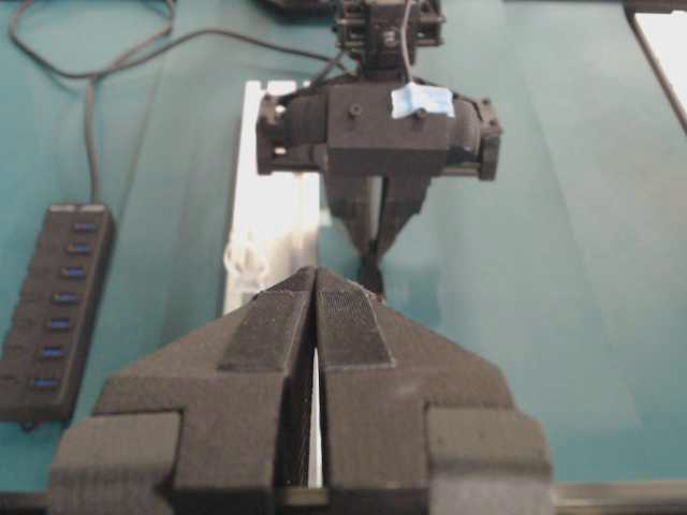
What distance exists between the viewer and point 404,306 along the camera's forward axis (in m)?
0.464

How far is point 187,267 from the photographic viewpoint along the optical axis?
48.2 cm

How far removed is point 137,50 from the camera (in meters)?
0.653

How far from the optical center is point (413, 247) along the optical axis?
1.635ft

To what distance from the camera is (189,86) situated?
2.024 ft

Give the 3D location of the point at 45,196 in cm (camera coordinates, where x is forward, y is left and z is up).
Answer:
(52.7, 22.0, 4.4)

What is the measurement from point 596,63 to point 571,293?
29.2cm

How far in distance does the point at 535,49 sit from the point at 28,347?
52.6 cm

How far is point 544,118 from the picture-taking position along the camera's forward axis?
1.966 ft

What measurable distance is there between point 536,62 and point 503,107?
0.082 metres

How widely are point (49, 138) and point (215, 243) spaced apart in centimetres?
18.9

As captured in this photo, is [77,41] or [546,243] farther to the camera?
[77,41]

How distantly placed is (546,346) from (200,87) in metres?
0.374

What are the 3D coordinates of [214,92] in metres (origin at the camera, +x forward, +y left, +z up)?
(0.611, 0.103, 0.144)

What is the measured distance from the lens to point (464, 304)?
18.37 inches

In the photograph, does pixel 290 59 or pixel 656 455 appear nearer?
pixel 656 455

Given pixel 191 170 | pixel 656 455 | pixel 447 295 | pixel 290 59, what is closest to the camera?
pixel 656 455

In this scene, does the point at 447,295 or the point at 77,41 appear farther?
the point at 77,41

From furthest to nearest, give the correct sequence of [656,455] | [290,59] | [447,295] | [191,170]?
[290,59] > [191,170] > [447,295] > [656,455]

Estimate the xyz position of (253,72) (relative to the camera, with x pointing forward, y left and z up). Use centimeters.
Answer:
(63.1, 7.0, 16.7)

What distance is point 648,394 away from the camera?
42.4 cm

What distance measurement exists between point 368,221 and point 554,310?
0.470ft

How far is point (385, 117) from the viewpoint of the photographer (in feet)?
1.101
